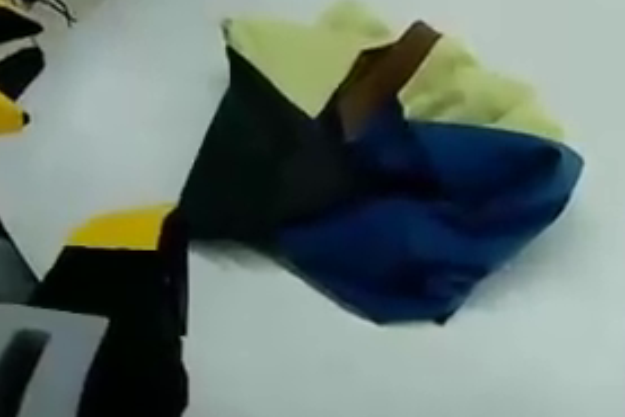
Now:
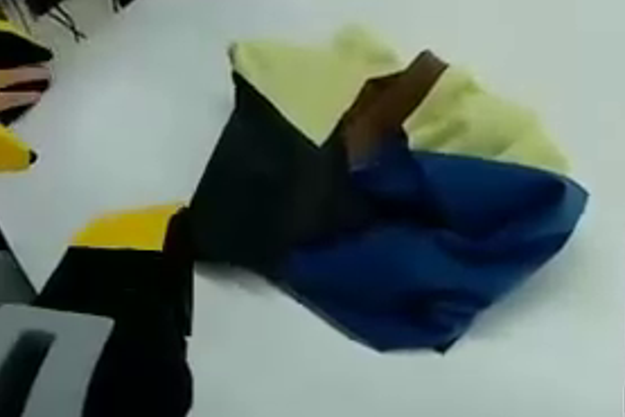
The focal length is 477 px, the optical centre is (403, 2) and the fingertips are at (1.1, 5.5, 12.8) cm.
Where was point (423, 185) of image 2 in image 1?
[418, 156]
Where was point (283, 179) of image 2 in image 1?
[278, 153]
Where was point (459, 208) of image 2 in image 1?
[455, 178]
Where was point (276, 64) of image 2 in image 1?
[270, 38]
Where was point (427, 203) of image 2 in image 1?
[423, 174]
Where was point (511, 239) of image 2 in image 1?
[508, 207]
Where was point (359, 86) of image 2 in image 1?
[353, 58]
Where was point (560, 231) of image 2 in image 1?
[557, 197]
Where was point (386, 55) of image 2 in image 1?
[379, 27]
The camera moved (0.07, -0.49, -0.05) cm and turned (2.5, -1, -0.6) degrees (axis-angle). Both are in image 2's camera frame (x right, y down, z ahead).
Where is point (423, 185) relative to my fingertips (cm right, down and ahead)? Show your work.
Same point in image 1: (418, 156)
Lens distortion: small
Without the rotation = (418, 156) rotated by (-2.5, 1, 0.6) degrees = (425, 180)
Disparity in y = 180 - 185 = -5 px, too small to triangulate
Depth by eye ≈ 20.8 cm
Right of the camera ≈ 0.9 cm
Down from the camera ≈ 8.5 cm
Offset = (right, down, depth) - fingertips = (0.9, 8.5, 20.8) - (1.1, 5.5, 12.8) = (-0.2, 3.0, 8.0) cm
If I closed now, would that point be between the fingertips? no
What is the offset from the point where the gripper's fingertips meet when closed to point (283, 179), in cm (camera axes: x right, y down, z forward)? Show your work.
Same point in image 1: (278, 153)
Lens distortion: too large to triangulate
Depth by eye ≈ 24.8 cm
Right of the camera ≈ -6.8 cm
Down from the camera ≈ 9.9 cm
Offset = (right, down, depth) - fingertips = (-6.8, 9.9, 24.8) - (1.1, 5.5, 12.8) = (-7.9, 4.4, 12.0) cm
If I closed now, would that point be between the fingertips? no
